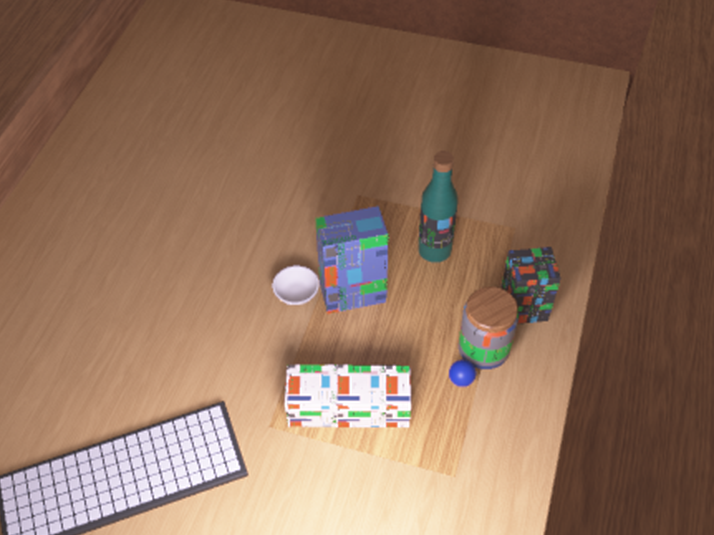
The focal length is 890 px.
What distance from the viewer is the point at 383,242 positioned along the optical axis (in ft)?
4.54

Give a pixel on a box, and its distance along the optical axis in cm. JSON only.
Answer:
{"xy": [352, 259], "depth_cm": 139.7}

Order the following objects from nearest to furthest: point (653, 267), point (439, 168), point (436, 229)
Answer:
1. point (439, 168)
2. point (436, 229)
3. point (653, 267)

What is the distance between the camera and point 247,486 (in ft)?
4.34

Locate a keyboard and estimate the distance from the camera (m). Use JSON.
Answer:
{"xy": [116, 479], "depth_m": 1.312}

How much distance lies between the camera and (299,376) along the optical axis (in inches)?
53.02

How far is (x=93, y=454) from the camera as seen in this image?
1.34m

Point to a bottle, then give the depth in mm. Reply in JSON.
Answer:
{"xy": [438, 211], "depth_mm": 1455}

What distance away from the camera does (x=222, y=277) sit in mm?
1552

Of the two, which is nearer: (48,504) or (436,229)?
(48,504)

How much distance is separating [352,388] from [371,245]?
0.22 m

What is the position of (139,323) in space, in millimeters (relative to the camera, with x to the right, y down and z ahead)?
(-365, 95, 1496)

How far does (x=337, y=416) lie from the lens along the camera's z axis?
1349 mm

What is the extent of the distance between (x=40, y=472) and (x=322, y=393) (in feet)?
1.43

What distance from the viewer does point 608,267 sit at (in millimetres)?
2652

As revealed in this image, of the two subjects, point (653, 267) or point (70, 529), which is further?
point (653, 267)

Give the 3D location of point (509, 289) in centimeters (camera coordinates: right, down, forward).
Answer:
(24.4, 3.5, 144.5)

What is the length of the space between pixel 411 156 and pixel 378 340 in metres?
0.42

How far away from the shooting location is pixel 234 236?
160.7cm

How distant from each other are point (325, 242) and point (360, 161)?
39.3cm
